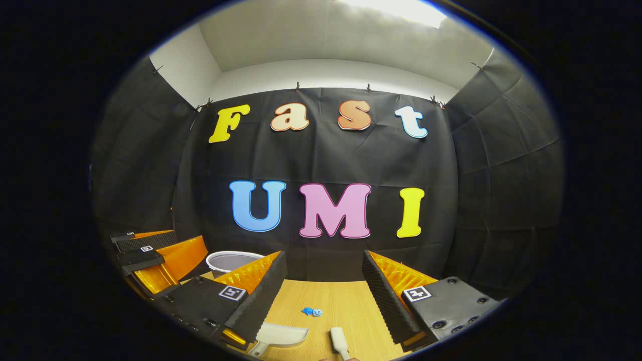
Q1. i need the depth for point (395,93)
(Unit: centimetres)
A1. 93cm

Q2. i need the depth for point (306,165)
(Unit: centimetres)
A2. 81cm

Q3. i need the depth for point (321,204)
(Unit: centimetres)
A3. 77cm

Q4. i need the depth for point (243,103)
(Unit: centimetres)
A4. 89cm

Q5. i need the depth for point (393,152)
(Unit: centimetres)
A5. 79cm

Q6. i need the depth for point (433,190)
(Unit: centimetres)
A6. 76cm

